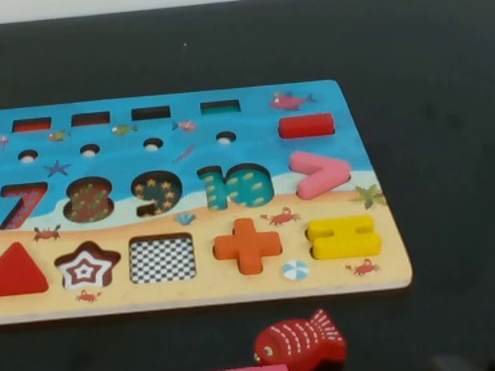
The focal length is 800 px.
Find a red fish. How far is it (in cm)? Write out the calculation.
Location: (298, 344)
Opposite edges: (257, 360), (337, 332)
Apparent size = √((337 − 257)² + (360 − 332)²) = 85 px
Real size ≈ 4.4 cm
Depth = focal length × real size ÷ apparent size = 800 × 4.4 ÷ 85 = 41.4 cm
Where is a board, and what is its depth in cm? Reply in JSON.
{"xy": [116, 194], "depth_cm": 50.3}
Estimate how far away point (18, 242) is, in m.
0.476
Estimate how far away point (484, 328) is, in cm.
41.5
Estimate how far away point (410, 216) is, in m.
0.477
